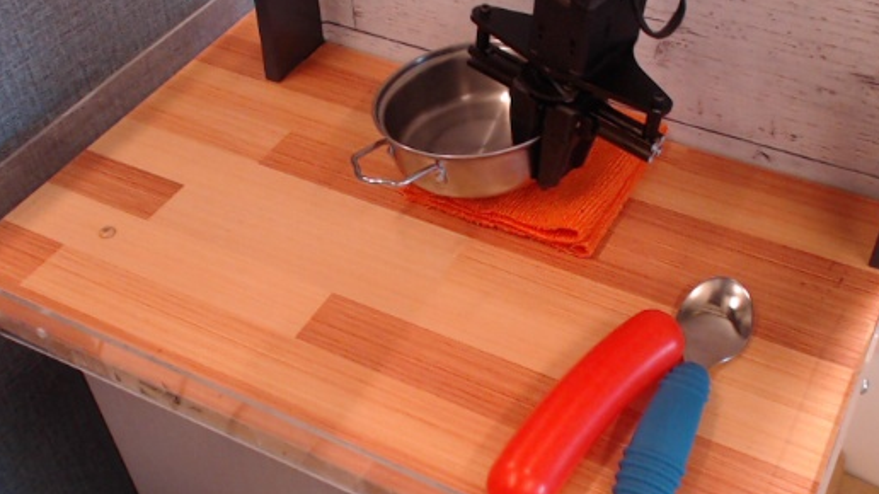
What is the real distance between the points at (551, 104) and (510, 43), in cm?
3.3
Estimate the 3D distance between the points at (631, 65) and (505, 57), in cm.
6.0
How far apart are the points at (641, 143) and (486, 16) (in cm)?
9.0
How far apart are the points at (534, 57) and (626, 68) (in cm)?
4.0
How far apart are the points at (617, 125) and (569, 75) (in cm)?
3.1
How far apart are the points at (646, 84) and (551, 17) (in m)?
0.050
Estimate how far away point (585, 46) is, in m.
0.421
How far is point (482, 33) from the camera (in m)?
0.465
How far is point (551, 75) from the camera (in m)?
0.437
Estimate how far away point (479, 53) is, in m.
0.469
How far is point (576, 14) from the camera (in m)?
0.412
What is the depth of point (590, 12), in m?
0.408
